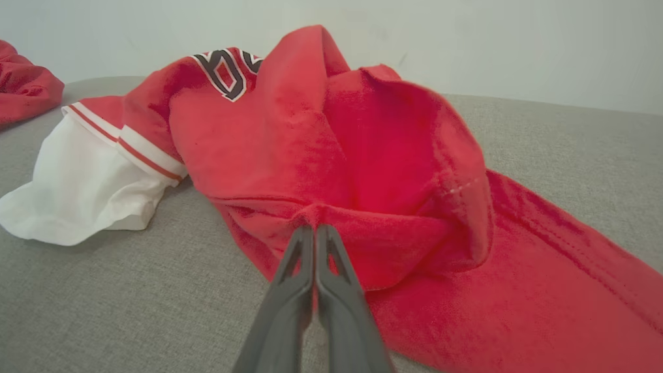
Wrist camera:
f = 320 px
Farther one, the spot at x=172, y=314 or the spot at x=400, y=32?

The spot at x=400, y=32

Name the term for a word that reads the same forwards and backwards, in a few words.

A palindrome

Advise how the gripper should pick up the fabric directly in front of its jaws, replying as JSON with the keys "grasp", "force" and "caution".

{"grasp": "pinch a raised fold of the fabric between the jaws", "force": "gentle but firm enough to stop the cloth slipping", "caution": "lift slowly, as the cloth is loose and may drag or unfold"}

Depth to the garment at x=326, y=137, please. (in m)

0.141 m

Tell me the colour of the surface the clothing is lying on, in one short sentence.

The surface is grey.

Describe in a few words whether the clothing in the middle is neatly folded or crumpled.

Crumpled, not neatly folded

